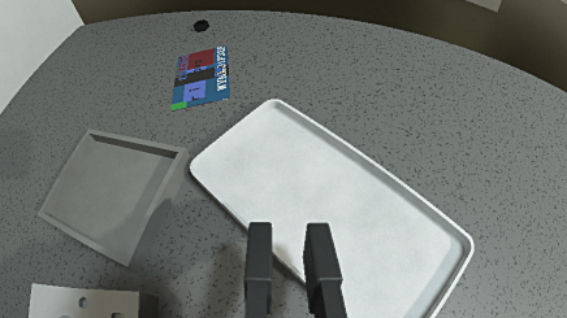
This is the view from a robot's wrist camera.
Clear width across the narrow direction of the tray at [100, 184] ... 3 in
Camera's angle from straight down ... 34 deg
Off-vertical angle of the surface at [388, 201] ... 90 deg
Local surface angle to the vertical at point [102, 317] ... 90 deg
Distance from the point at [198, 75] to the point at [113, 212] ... 6 in
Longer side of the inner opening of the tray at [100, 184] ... 4 in
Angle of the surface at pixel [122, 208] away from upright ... 90 deg
